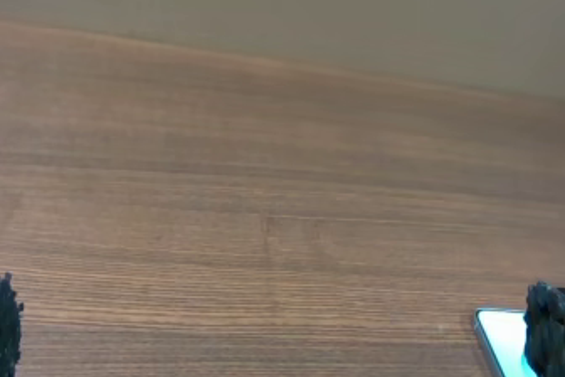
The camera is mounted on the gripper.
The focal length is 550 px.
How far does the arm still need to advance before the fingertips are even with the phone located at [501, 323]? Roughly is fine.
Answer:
7in more.
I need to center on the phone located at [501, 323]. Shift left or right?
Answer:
Right for the phone located at [501, 323].
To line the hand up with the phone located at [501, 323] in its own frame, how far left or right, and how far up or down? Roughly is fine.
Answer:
Go 5in right and 7in down.
